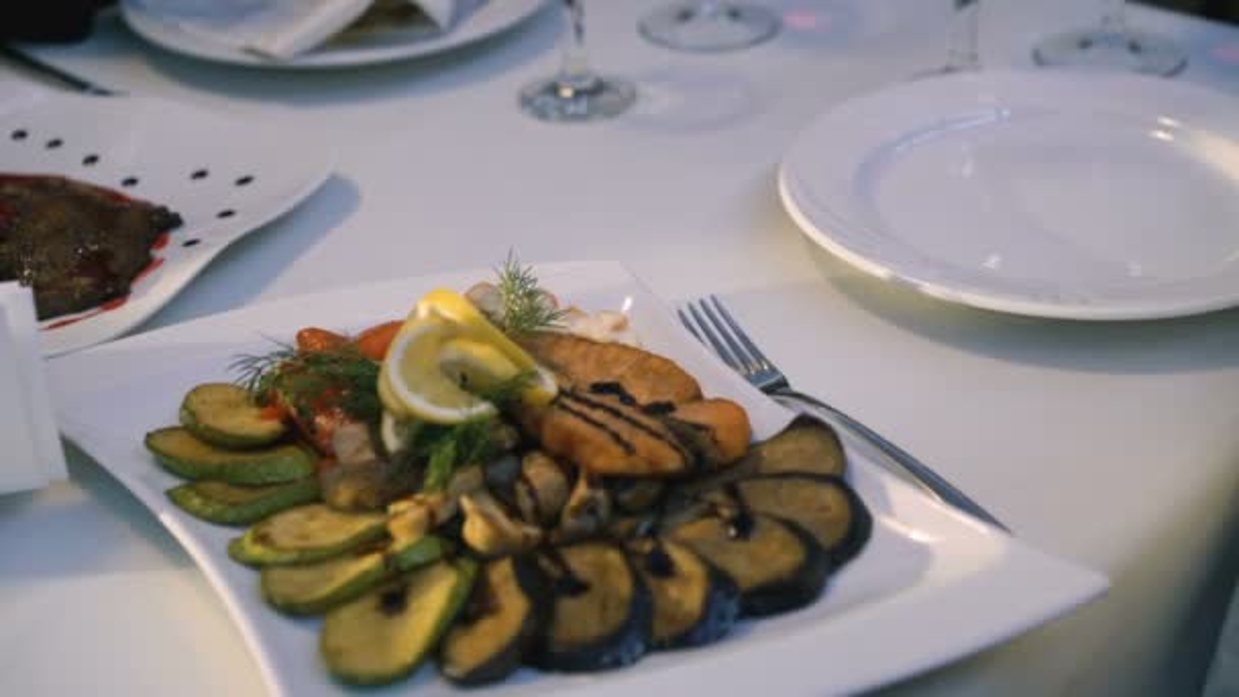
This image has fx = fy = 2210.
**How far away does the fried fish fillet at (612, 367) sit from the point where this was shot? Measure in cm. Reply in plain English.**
Approximately 79.5 cm.

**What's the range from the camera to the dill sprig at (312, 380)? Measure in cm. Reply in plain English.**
The dill sprig at (312, 380) sits about 77.9 cm away.

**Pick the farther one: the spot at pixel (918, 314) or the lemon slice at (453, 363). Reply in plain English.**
The spot at pixel (918, 314).

